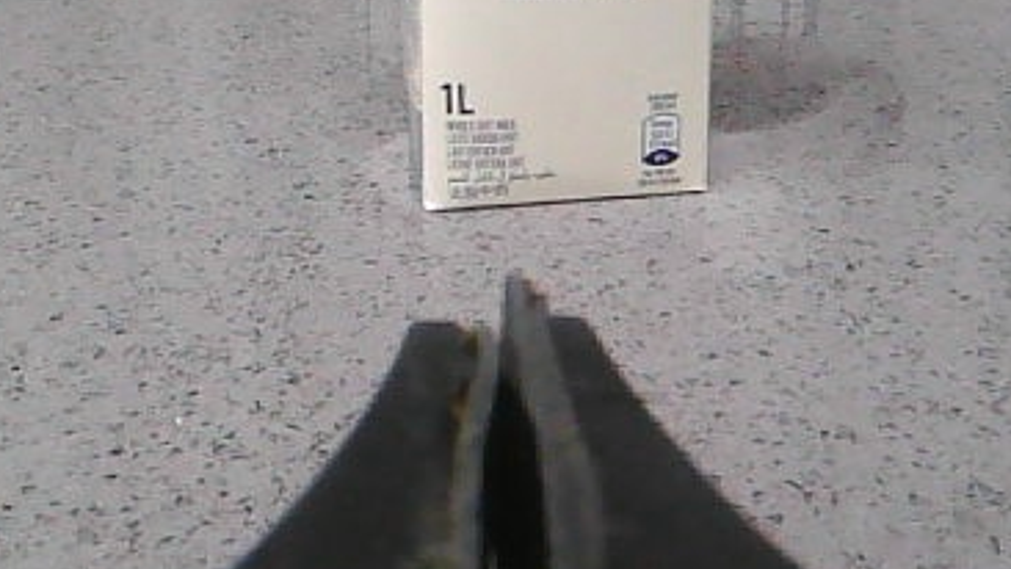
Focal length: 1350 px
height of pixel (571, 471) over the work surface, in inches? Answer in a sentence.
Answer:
Measured up from the work surface, pixel (571, 471) is at 4.1 inches.
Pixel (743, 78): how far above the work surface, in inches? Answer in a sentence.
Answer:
Measured up from the work surface, pixel (743, 78) is at 0.0 inches.
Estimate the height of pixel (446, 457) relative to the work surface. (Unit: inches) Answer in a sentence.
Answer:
Relative to the work surface, the height of pixel (446, 457) is 4.0 inches.
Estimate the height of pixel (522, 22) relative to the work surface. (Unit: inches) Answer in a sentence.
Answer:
Pixel (522, 22) is 2.1 inches above the work surface.
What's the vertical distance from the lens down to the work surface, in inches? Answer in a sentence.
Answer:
The camera is 6.3 inches above the work surface.
